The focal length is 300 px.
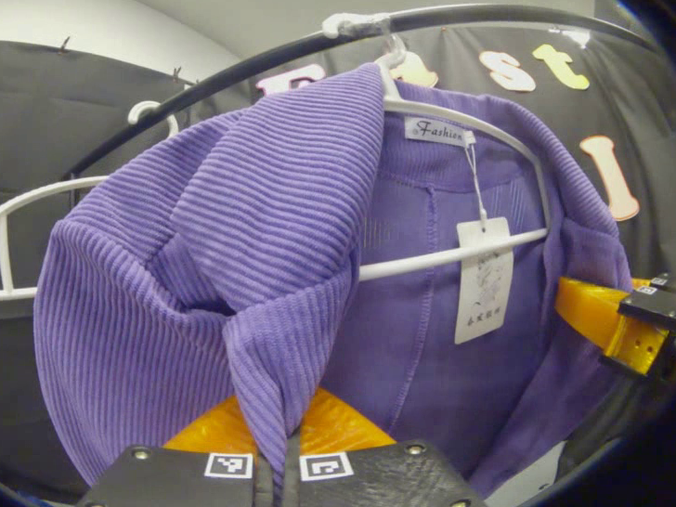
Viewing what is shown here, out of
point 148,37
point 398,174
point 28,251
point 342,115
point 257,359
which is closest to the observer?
point 257,359

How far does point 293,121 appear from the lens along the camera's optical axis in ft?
0.363

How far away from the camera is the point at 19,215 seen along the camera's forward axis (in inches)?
18.06

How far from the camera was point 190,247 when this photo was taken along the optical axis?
9.1 centimetres

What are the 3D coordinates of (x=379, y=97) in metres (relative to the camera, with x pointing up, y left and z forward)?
(0.085, -0.025, 0.127)

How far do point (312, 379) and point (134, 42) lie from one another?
2.140 metres

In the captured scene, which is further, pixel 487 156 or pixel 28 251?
pixel 28 251

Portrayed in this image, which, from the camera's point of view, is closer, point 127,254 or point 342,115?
point 127,254

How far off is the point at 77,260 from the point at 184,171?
0.064m

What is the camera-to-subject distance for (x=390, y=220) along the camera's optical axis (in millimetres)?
172

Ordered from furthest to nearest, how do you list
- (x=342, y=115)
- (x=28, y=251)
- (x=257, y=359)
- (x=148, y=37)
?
(x=148, y=37), (x=28, y=251), (x=342, y=115), (x=257, y=359)

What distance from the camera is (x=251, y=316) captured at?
0.088 meters

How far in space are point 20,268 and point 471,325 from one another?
3.196ft

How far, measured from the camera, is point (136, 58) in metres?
1.064

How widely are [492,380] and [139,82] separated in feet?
4.951

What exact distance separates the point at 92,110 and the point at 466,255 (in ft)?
4.022

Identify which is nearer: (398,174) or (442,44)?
(398,174)

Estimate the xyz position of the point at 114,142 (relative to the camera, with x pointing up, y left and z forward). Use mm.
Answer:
(148, 257, 252)

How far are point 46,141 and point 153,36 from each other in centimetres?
145.1

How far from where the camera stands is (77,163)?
28.8 cm

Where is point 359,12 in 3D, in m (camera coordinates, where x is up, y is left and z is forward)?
(2.257, -0.361, 1.711)

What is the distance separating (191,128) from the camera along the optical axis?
110mm

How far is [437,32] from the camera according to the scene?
0.773m
